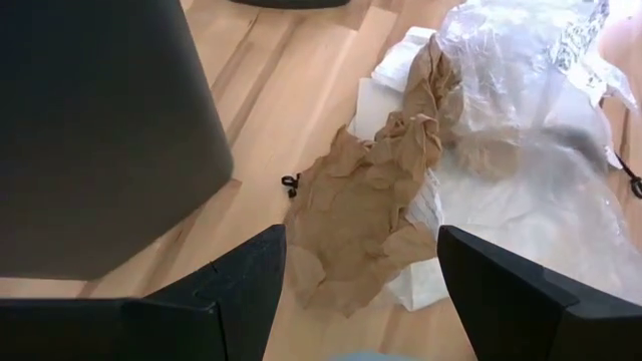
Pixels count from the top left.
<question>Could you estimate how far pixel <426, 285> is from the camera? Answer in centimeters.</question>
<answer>28.9 cm</answer>
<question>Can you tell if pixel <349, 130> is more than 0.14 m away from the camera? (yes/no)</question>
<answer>yes</answer>
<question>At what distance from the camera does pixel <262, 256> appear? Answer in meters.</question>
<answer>0.080 m</answer>
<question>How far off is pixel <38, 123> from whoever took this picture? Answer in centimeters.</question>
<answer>13.6 cm</answer>
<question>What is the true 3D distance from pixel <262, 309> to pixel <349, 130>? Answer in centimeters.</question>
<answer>28.8 cm</answer>
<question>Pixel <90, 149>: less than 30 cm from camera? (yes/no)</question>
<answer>yes</answer>
